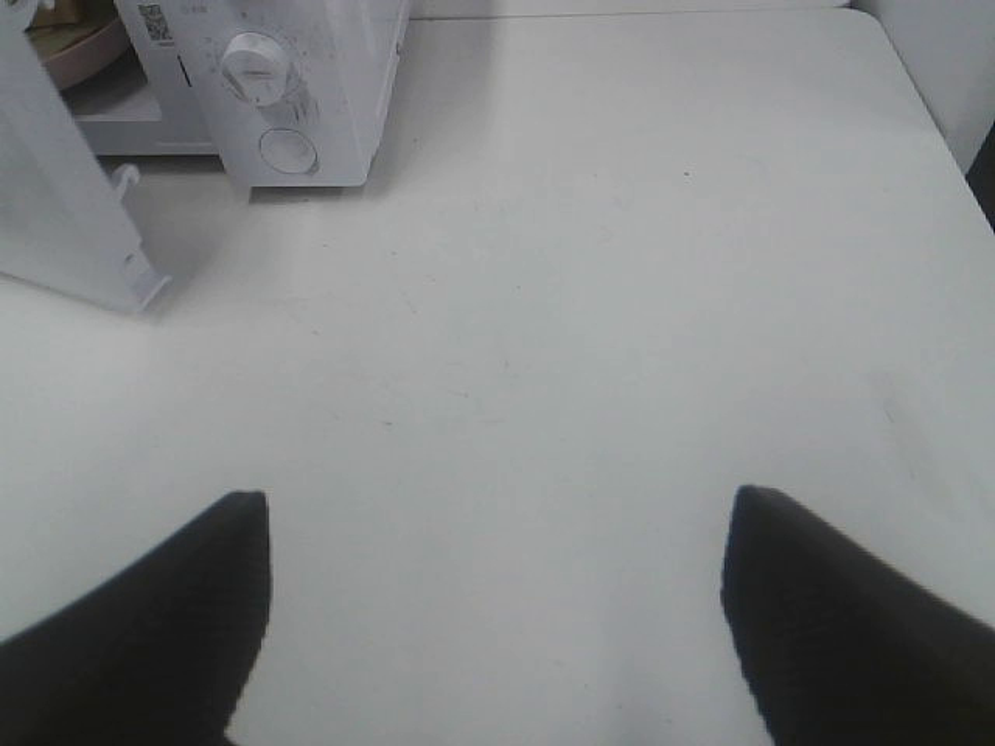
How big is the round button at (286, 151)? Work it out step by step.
Real size: about 3.6 cm
Edge pixels: (260, 151), (316, 151)
Size in pixels = 316 - 260 = 56 px
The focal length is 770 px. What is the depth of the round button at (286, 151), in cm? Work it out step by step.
Distance from the camera = focal length * real size / size in pixels = 770 * 3.6 / 56 = 49.5 cm
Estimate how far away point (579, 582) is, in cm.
35.9
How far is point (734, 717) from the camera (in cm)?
32.1
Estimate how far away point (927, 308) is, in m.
0.456
